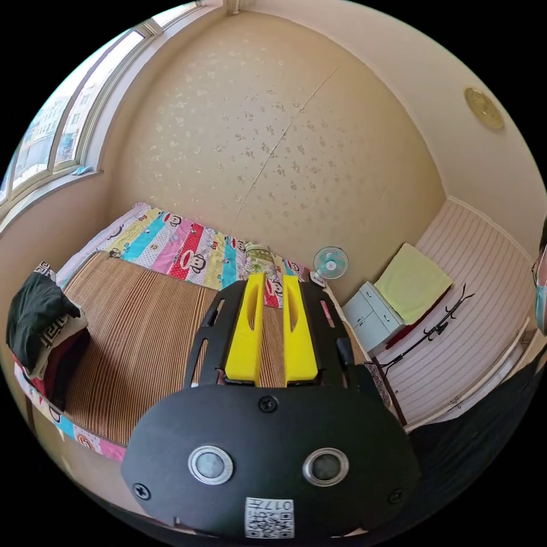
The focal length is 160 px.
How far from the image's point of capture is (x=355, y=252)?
2024 millimetres

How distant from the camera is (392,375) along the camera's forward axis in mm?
2060

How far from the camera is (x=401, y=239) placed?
203.7 centimetres

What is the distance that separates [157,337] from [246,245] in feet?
4.029

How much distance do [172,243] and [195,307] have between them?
0.611 metres

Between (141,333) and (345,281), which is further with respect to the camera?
(345,281)

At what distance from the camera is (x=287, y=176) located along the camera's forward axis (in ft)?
4.428

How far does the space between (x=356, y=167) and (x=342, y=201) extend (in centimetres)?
42.1

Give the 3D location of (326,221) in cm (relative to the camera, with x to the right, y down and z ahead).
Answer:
(56.5, -66.1, 170.2)

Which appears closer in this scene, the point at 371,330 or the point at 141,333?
the point at 141,333

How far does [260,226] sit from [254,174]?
0.534m

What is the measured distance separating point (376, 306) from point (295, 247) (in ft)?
5.290

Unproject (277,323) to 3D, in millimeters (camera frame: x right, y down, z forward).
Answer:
(0, 289, 1031)

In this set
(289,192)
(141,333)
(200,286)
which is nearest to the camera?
(141,333)

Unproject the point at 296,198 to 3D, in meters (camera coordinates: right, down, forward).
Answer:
(0.191, -0.825, 1.494)

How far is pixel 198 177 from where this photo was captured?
117.6cm

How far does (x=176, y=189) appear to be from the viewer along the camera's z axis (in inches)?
46.54

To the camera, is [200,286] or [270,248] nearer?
[200,286]

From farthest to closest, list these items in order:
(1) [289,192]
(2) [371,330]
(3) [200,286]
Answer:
(2) [371,330] → (1) [289,192] → (3) [200,286]

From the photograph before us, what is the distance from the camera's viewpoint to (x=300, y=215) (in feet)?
5.296

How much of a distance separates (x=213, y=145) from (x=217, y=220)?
72.7cm

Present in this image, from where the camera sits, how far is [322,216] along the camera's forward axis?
1.663 metres

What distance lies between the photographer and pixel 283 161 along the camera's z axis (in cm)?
124.9
